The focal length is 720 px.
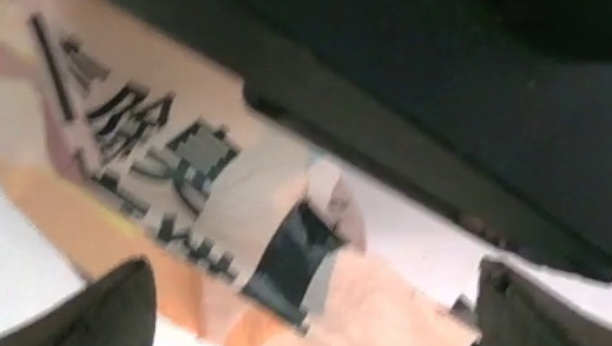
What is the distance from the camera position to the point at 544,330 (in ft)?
0.326

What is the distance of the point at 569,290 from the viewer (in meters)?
0.394

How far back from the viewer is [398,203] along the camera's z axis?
1.222 ft

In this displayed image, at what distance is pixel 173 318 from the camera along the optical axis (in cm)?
28.0

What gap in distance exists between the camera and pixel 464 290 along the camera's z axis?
0.381 m

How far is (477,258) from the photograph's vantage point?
38.1 cm

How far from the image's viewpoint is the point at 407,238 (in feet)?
1.225

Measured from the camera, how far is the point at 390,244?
37.1cm
